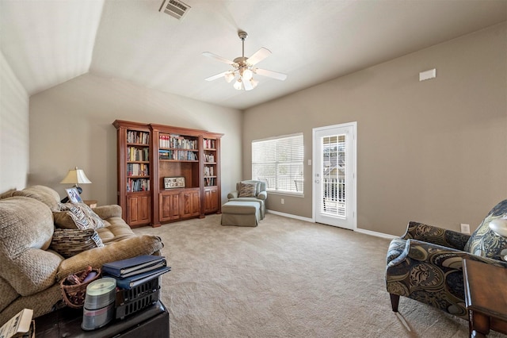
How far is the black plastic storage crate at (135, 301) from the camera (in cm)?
111.5
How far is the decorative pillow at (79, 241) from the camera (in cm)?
148.7
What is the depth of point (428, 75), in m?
3.07
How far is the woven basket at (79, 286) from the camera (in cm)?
107.4
